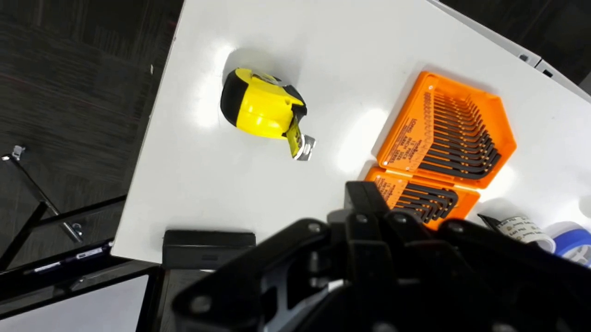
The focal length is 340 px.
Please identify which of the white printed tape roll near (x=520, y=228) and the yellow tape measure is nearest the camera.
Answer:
the yellow tape measure
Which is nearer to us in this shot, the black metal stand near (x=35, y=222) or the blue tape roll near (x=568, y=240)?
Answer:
the blue tape roll
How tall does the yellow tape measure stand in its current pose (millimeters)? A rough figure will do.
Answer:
115 mm
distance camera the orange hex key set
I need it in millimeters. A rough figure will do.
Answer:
452 mm
